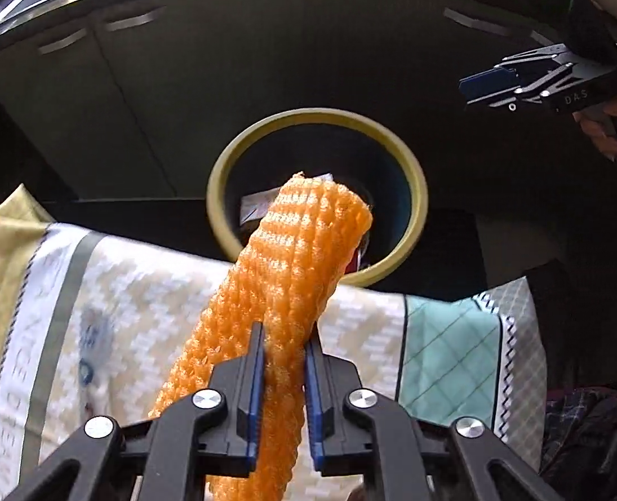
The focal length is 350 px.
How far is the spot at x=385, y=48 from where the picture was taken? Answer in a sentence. The depth is 53.7cm.
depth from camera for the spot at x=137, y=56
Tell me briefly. 53.9cm, roughly.
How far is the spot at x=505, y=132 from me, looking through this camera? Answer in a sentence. That's 69.6cm.
